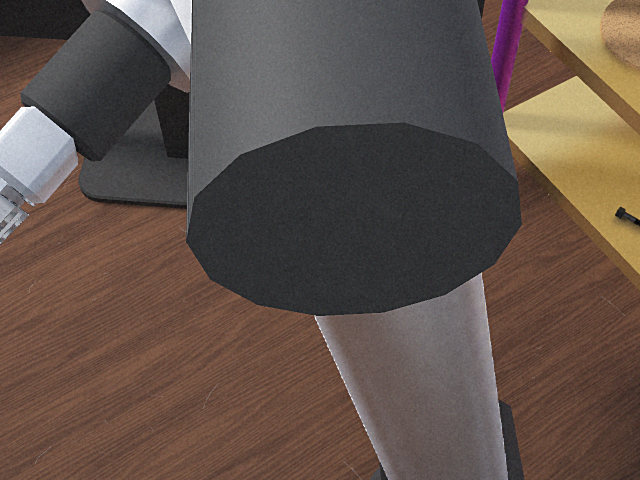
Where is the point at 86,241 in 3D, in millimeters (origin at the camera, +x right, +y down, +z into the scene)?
(-219, 1, 874)

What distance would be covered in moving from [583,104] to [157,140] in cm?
42.9

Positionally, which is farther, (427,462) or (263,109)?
(427,462)

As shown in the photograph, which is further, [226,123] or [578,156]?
[578,156]

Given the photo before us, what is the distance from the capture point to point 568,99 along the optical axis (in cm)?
94.2

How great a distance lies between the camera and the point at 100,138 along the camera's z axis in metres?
0.460

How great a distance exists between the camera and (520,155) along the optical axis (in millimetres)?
911

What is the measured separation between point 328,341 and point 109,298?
0.483m

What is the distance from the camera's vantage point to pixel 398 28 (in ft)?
0.834

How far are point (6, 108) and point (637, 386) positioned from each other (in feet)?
2.210

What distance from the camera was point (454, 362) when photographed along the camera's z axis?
0.398 meters

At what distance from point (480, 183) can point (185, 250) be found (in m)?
0.633

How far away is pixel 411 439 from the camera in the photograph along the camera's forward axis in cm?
45.4

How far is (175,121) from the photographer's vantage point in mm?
870

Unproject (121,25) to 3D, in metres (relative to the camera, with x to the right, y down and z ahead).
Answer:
(-0.097, -0.105, 0.456)

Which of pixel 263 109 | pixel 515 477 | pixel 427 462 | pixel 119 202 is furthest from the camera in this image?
pixel 119 202

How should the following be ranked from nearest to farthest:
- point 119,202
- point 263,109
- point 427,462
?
1. point 263,109
2. point 427,462
3. point 119,202

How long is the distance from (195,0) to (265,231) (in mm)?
92

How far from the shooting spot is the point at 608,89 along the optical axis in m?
0.747

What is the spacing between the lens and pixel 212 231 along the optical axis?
268 millimetres

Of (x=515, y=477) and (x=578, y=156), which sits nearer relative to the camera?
(x=515, y=477)

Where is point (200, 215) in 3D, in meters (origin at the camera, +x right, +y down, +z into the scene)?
(-0.034, -0.007, 0.262)

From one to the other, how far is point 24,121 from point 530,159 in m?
0.578
